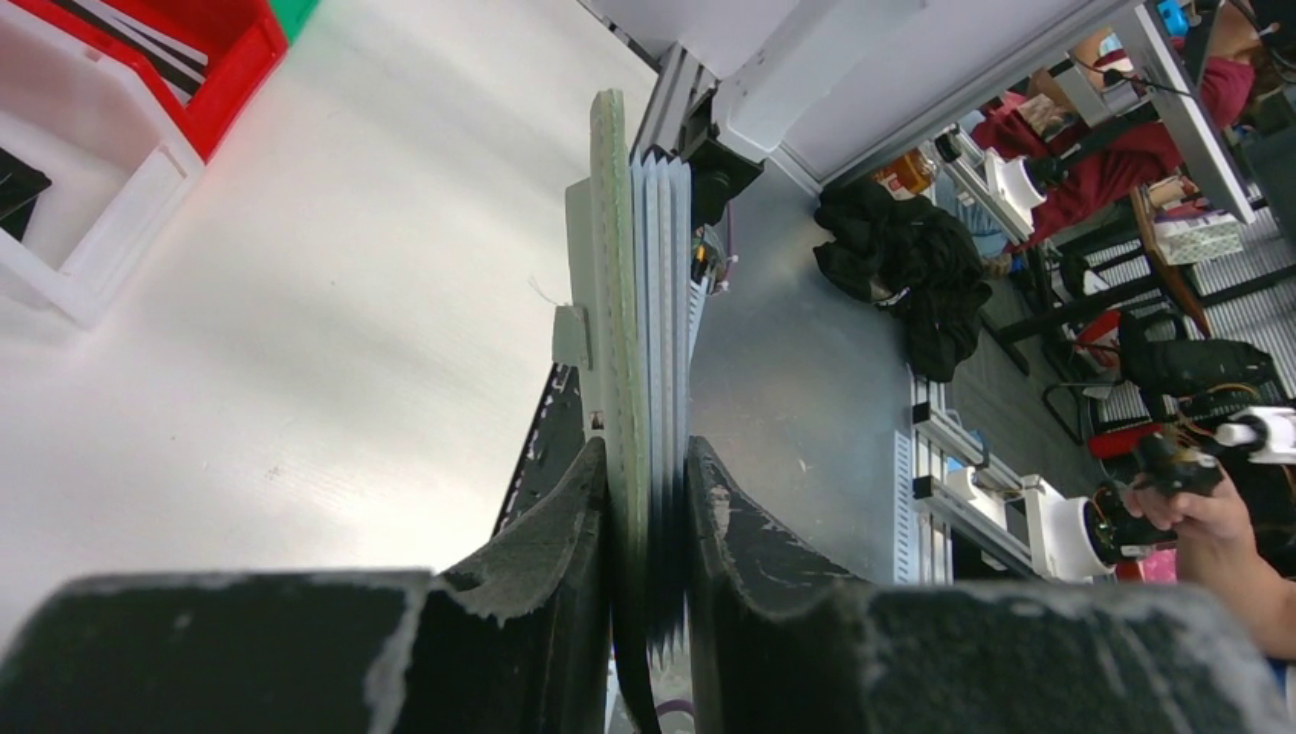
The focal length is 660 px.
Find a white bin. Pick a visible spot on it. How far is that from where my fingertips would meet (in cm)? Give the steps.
Where the fingertips would meet: pixel (649, 452), depth ≈ 14.9 cm
White bin: pixel (87, 129), depth ≈ 37.7 cm
Forward = object depth - fingertip depth = 37.7 - 14.9 = 22.8 cm
Right of the fingertips ≈ -32.6 cm
Down from the fingertips ≈ -15.6 cm
Distance = √(forward² + right² + down²) = √(22.8² + (-32.6)² + (-15.6)²) = 42.7 cm
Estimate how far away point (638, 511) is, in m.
0.105
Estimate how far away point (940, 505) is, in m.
0.830
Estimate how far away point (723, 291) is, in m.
0.725
